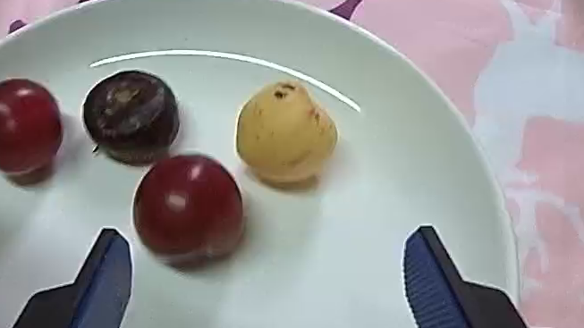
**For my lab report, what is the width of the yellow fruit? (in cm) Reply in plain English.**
For the yellow fruit, the width is 3.7 cm.

